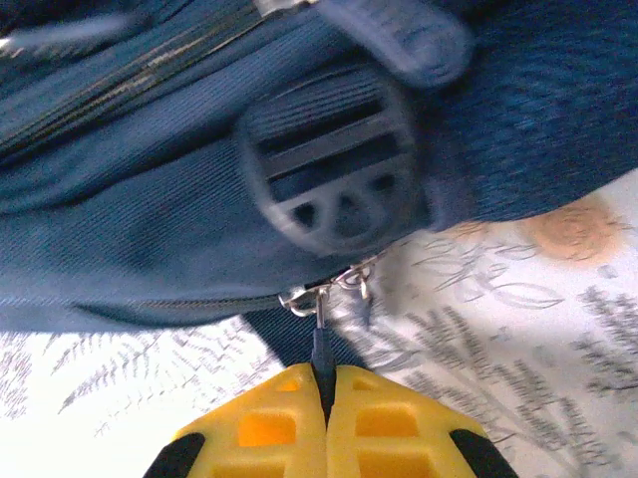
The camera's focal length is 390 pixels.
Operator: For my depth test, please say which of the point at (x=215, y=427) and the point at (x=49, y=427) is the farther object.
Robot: The point at (x=49, y=427).
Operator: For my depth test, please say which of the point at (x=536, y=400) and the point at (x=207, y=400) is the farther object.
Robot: The point at (x=207, y=400).
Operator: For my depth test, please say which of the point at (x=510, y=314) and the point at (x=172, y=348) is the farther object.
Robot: The point at (x=172, y=348).
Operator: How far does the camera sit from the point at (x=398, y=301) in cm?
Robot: Approximately 14.7 cm.
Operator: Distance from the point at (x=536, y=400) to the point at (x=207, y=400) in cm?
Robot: Approximately 11.7 cm.
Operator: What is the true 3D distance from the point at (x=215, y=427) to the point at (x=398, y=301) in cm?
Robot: Approximately 9.4 cm.
